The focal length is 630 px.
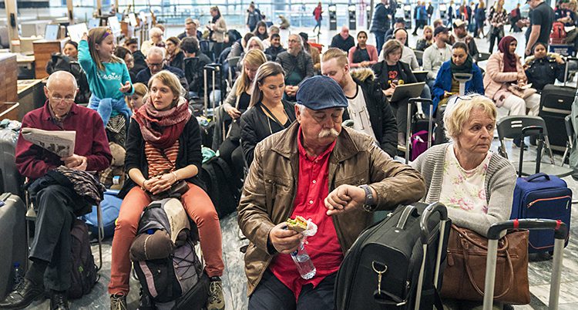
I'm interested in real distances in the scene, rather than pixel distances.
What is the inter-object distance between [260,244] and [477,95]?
4.91ft

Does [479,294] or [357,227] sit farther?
[479,294]

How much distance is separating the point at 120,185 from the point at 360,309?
3.74 metres

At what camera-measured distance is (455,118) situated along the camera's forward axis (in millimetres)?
3234

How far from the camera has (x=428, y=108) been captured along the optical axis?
7.79 meters

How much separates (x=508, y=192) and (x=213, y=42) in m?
12.4

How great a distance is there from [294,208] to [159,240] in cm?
92

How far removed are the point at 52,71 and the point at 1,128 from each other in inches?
142

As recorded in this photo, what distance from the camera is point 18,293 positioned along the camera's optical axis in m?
3.72

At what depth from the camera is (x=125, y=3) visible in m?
32.1

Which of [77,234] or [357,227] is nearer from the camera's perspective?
[357,227]

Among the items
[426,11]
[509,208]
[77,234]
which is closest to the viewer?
[509,208]

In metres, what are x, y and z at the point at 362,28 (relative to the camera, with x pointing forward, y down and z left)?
(31.69, -6.41, -3.72)

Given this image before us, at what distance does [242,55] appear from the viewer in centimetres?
881

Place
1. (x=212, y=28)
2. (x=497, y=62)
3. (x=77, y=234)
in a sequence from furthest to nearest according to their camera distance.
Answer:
1. (x=212, y=28)
2. (x=497, y=62)
3. (x=77, y=234)

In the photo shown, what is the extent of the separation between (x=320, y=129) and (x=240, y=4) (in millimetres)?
31416

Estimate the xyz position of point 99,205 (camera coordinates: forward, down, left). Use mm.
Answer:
(4023, 324, 1220)

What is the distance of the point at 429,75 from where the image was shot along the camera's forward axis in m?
8.97

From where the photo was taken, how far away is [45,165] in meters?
3.91

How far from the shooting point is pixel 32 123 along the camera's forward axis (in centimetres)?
399

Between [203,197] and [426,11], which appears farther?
[426,11]

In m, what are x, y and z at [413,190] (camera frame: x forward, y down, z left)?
(2.56, 0.15, -0.51)

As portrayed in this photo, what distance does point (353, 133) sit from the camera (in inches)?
107
